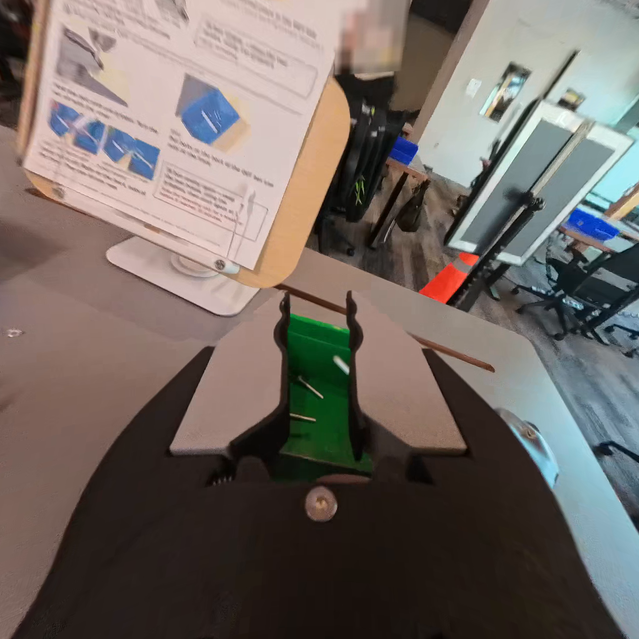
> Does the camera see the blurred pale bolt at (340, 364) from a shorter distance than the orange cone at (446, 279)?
yes
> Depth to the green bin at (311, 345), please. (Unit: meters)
It's 0.339 meters away.
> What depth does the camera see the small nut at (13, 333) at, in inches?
The camera is 11.8 inches from the small nut at (13, 333).
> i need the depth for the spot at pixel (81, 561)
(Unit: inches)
The camera is 1.8 inches from the spot at pixel (81, 561).
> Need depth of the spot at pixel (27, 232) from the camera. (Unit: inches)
Estimated at 15.7 inches.
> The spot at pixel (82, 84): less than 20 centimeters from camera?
no
